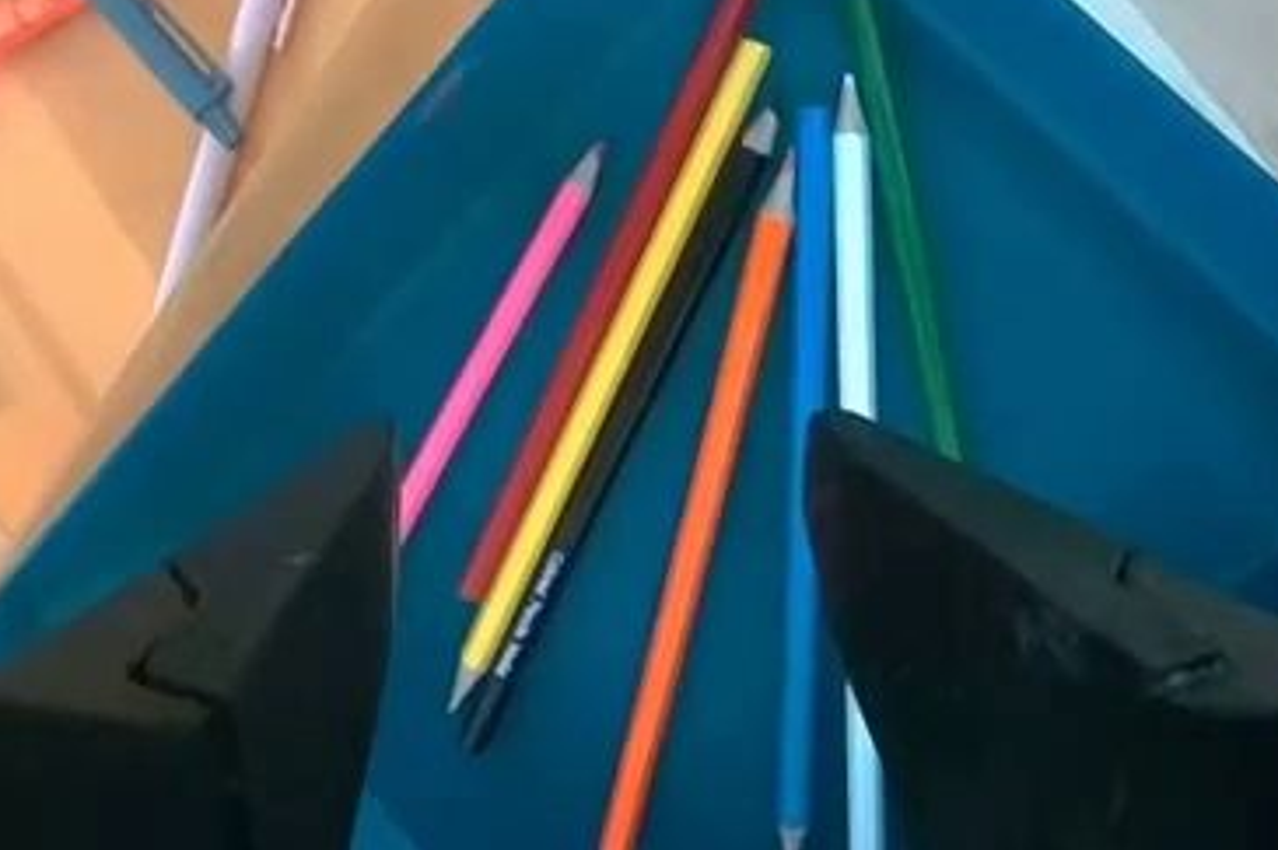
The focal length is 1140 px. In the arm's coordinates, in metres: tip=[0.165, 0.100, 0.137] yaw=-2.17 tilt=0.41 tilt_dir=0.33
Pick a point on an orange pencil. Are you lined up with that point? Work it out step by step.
Orange pencil: at (775, 222)
Where the gripper would land: (762, 273)
Offset right in the picture ≈ 0.002 m
Offset up in the picture ≈ 0.011 m
Picture right, in the arm's axes = (cos(yaw), sin(yaw)) = (cos(-2.17), sin(-2.17)) = (-0.564, -0.826)
Picture up, in the arm's axes = (-sin(yaw), cos(yaw)) = (0.826, -0.564)
Move = offset right · picture right + offset up · picture up = 0.002 · (-0.564, -0.826) + 0.011 · (0.826, -0.564) = (0.008, -0.008) m
New position = tip + move = (0.165, 0.100) + (0.008, -0.008) = (0.173, 0.092) m
Distance to move = √(0.008² + (-0.008)²) = 0.011 m
Lined up (within 0.02 m)? 0.011 < 0.02, so yes
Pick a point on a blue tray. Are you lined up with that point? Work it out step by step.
Blue tray: at (1216, 390)
Where the gripper would land: (762, 273)
Offset right in the picture ≈ 0.090 m
Offset up in the picture ≈ -0.021 m
Picture right, in the arm's axes = (cos(yaw), sin(yaw)) = (cos(-2.17), sin(-2.17)) = (-0.564, -0.826)
Picture up, in the arm's axes = (-sin(yaw), cos(yaw)) = (0.826, -0.564)
Move = offset right · picture right + offset up · picture up = 0.090 · (-0.564, -0.826) + (-0.021) · (0.826, -0.564) = (-0.068, -0.062) m
New position = tip + move = (0.165, 0.100) + (-0.068, -0.062) = (0.097, 0.038) m
Distance to move = √((-0.068)² + (-0.062)²) = 0.092 m
Lined up (within 0.02 m)? 0.092 ≥ 0.02, so no
